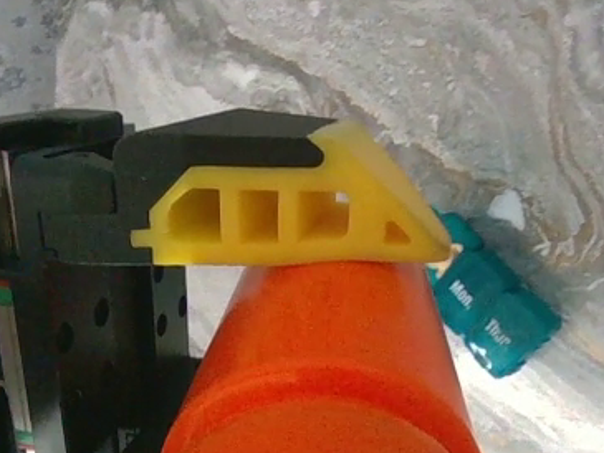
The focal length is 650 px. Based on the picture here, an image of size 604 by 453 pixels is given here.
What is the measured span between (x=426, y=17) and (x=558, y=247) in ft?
0.464

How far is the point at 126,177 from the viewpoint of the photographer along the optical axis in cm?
12.1

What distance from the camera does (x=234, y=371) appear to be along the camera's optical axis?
99 mm

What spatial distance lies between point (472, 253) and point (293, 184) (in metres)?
0.220

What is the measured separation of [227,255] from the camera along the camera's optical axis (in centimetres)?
12.7

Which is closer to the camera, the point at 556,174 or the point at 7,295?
the point at 7,295

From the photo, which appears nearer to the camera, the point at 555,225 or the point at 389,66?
the point at 555,225

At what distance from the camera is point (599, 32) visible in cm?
29.3

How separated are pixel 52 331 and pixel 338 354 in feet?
0.222

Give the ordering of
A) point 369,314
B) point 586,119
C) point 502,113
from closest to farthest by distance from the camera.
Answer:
point 369,314
point 586,119
point 502,113

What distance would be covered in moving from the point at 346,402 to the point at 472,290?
0.824 feet

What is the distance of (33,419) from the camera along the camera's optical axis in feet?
0.454

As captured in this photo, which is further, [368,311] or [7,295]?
[7,295]

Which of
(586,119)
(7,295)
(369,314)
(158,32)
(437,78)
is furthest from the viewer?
(158,32)

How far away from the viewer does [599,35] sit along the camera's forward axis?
0.963 ft

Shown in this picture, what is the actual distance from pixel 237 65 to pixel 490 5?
0.201 meters

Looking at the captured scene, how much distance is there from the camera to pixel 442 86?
0.354m

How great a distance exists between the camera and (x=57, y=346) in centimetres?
13.4

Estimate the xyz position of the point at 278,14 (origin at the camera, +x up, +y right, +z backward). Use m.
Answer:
(0.139, -0.015, -0.439)

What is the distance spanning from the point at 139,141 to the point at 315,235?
0.038 m

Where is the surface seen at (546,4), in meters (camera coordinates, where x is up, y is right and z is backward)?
(0.103, 0.114, -0.310)

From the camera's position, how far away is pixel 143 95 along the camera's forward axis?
567 mm

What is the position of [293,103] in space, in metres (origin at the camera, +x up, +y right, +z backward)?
(0.080, -0.006, -0.437)
